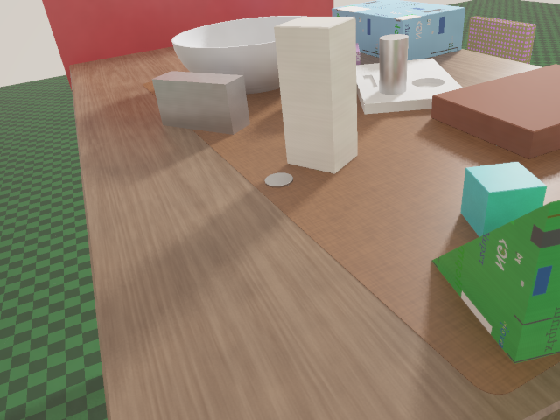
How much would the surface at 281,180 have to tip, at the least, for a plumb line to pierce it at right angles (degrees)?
1°
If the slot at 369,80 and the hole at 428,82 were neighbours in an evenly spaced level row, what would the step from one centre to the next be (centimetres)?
6.9 centimeters
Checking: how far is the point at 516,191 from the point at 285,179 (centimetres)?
17.7 centimeters
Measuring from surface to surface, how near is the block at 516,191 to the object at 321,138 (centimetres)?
11.0 centimeters
